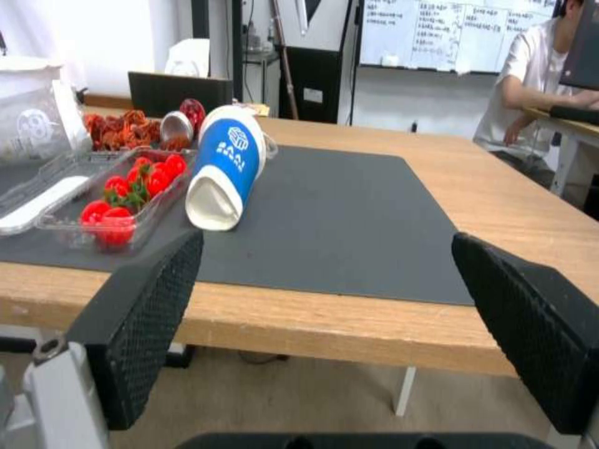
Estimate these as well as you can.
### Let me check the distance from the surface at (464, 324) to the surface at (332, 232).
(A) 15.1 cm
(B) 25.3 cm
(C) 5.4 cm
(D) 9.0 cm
A

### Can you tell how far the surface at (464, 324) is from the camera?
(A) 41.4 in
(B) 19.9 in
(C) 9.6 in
C

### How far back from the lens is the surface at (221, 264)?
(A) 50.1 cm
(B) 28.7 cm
B

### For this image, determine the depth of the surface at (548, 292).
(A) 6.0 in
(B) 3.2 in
B

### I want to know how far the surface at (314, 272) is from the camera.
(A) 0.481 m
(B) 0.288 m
B

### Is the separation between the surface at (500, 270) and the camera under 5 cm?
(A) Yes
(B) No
B

